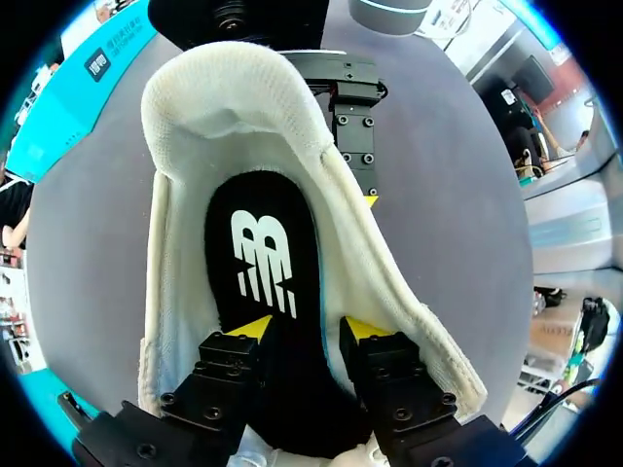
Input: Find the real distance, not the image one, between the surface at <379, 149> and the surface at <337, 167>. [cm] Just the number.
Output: 12.0
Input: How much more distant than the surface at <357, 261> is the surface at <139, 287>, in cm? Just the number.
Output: 4.8
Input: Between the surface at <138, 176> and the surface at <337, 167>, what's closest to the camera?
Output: surface at <337, 167>
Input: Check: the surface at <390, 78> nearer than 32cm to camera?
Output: yep
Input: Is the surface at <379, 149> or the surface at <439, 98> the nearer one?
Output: surface at <379, 149>
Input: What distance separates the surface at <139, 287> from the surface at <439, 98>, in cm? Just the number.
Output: 39.3
